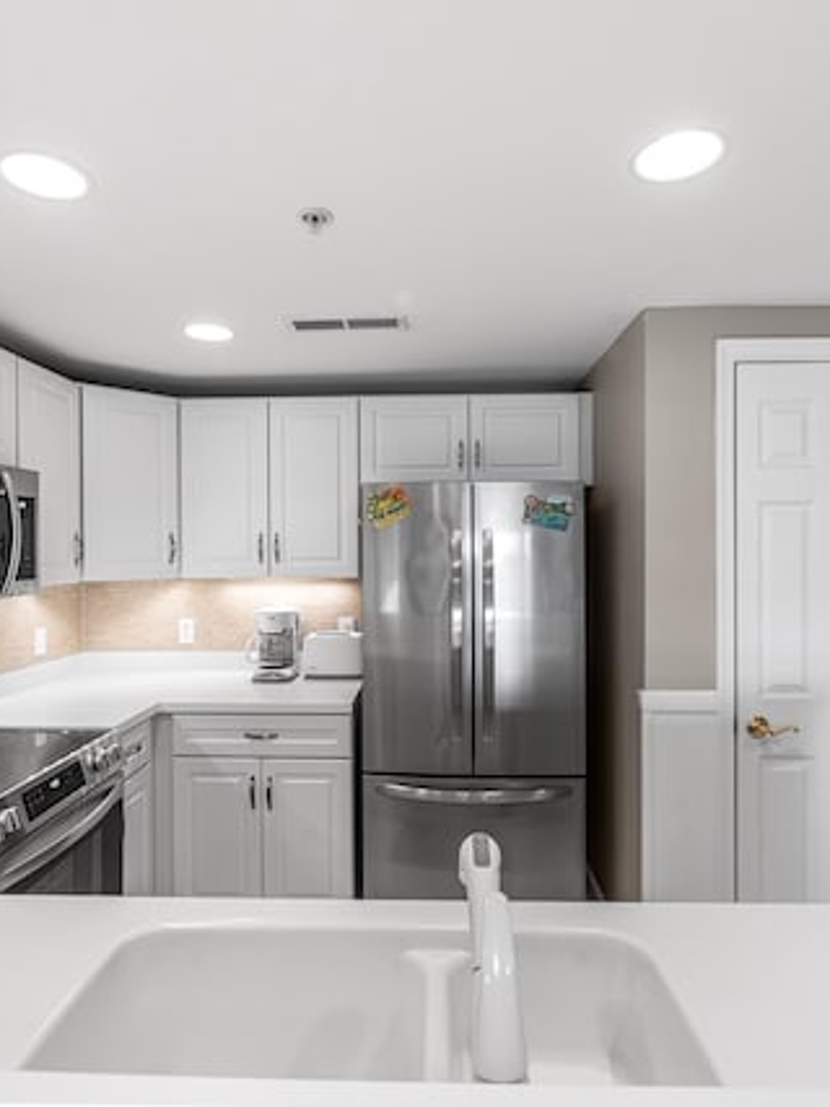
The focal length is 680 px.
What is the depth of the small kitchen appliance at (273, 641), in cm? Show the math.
Edge pixels: (276, 608), (273, 681)
True span ≈ 33.7 cm
Apparent span = √((276 − 273)² + (681 − 608)²) = 73 px
Depth = focal length × true span / apparent span = 680 × 33.7 / 73 = 313.9 cm
